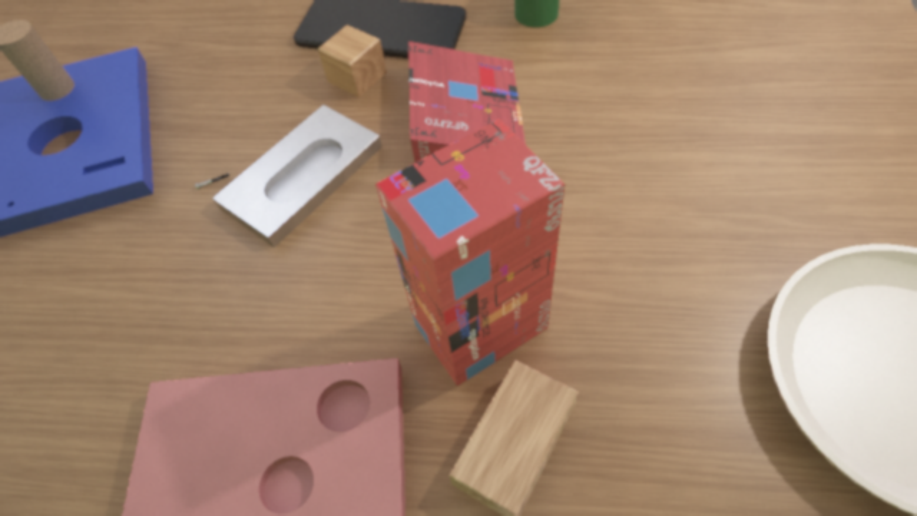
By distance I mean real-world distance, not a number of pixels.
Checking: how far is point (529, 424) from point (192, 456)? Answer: 18.4 centimetres.
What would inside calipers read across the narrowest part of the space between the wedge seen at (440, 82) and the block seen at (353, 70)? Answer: 2.2 centimetres.
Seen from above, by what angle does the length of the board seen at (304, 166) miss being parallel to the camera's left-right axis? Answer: 52°.
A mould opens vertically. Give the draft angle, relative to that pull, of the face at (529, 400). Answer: 90°.
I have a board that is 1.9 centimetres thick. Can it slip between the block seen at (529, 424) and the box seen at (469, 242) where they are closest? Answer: No.
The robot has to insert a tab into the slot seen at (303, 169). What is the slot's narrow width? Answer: 3.0 centimetres.
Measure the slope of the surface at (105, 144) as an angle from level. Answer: 0°.
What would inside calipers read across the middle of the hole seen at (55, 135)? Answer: 4.2 centimetres.
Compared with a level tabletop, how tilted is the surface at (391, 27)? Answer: 0°.
